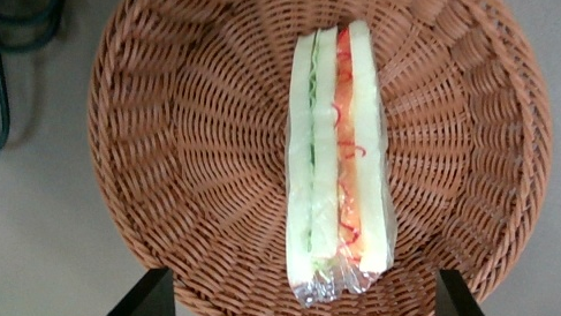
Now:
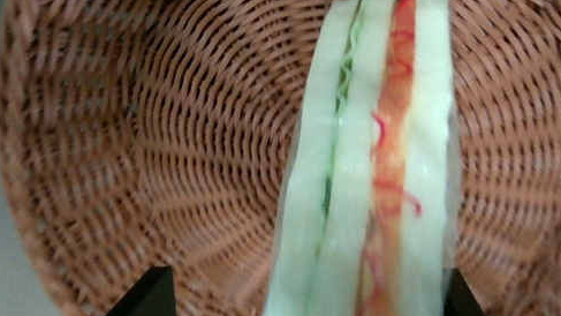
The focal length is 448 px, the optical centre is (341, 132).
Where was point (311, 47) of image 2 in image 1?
[288, 69]
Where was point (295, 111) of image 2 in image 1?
[283, 111]
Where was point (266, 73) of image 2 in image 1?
[261, 88]
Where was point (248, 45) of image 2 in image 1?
[247, 71]
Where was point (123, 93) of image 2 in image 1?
[166, 113]
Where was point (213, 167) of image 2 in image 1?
[232, 156]
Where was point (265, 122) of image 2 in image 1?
[264, 121]
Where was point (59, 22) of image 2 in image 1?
[125, 71]
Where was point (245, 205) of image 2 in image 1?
[257, 180]
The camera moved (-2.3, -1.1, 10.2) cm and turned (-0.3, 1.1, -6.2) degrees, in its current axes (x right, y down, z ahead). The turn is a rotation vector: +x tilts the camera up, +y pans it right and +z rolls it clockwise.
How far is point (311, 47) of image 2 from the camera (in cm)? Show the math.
Same point in image 1: (288, 69)
Lens distortion: small
With the camera's turn undone = (288, 69) rotated by (0.3, -1.1, 6.2) degrees = (287, 61)
Shift in x = 287 - 311 = -24 px
Pixels from centre = 287 - 341 = -54 px
Depth = (focal length * move right - pixels from centre * move ahead) / shift = (448 * (-2.3) - (-54) * 10.2) / (-24) = (-1030.4 - (-550.8)) / (-24) = -479.6 / (-24) = 20.0 cm
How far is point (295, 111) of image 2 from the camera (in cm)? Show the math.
Same point in image 1: (283, 111)
Lens distortion: small
With the camera's turn undone = (283, 111) rotated by (0.3, -1.1, 6.2) degrees = (277, 102)
Shift in x = 277 - 295 = -18 px
Pixels from centre = 277 - 341 = -64 px
Depth = (focal length * move right - pixels from centre * move ahead) / shift = (448 * (-2.3) - (-64) * 10.2) / (-18) = (-1030.4 - (-652.8)) / (-18) = -377.6 / (-18) = 21.0 cm
